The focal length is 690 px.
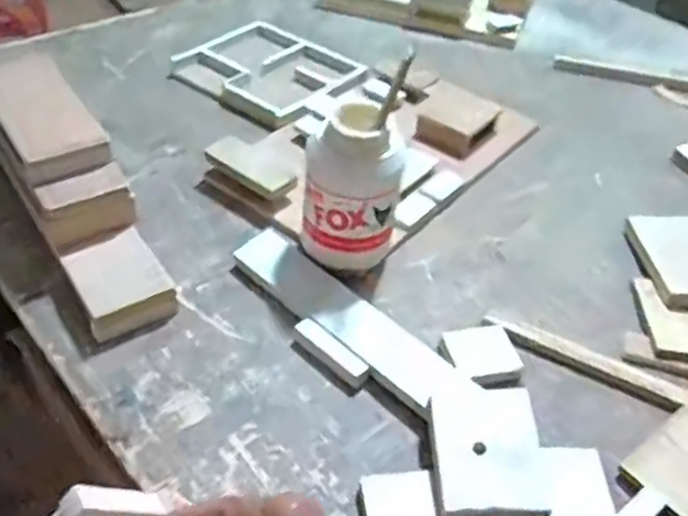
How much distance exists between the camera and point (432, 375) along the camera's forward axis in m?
0.612

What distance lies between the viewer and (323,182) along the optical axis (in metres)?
0.662

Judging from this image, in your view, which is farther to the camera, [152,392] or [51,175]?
[51,175]

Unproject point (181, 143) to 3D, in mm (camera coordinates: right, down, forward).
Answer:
(-214, -151, 902)

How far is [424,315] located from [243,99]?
1.504 feet

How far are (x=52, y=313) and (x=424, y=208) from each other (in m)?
0.424

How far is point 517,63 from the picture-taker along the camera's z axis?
48.22 inches

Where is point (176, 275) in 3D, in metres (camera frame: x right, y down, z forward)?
(-0.176, 0.018, 0.718)

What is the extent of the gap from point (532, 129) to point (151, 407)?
2.124ft

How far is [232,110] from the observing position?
977 millimetres

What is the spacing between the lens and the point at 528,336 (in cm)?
68.4

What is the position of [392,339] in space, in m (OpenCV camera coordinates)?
(0.045, 0.076, 0.645)

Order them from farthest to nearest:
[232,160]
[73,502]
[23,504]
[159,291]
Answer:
[23,504] → [232,160] → [159,291] → [73,502]

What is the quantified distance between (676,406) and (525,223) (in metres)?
0.280

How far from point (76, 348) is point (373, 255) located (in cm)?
30.6

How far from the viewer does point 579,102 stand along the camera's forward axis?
1.158 m

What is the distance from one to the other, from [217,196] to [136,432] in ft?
1.070

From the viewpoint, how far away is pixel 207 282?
71.2cm

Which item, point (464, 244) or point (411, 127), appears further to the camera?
point (411, 127)

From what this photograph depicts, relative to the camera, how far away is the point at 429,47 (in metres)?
1.281

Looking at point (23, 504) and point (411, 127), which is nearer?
point (411, 127)

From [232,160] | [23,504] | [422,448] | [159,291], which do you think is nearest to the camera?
[422,448]

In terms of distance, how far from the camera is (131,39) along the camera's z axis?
1.146m
